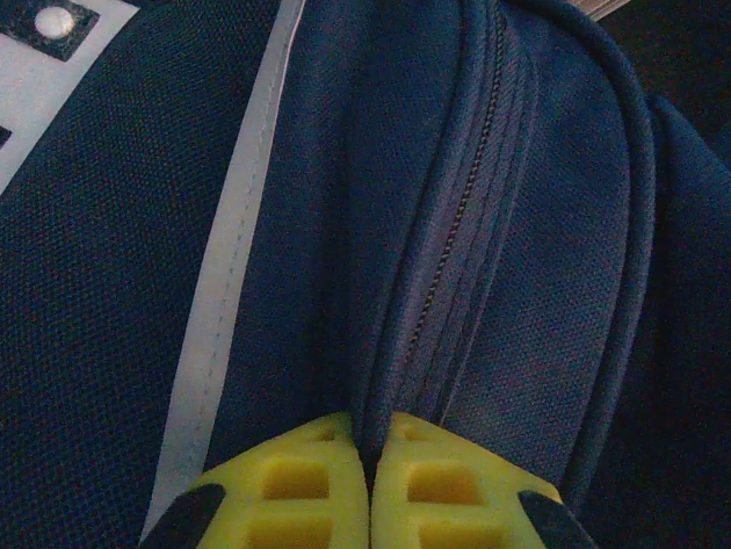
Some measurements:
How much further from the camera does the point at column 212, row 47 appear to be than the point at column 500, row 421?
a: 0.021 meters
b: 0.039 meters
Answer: b
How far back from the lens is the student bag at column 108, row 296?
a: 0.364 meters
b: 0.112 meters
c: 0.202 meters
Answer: b
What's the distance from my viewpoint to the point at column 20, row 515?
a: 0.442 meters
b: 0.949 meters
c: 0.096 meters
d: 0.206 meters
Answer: c
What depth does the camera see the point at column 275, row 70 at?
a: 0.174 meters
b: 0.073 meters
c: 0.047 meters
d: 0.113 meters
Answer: d
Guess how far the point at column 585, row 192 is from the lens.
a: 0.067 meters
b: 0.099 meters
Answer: b
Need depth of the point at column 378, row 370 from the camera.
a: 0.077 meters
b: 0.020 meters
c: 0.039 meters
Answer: a
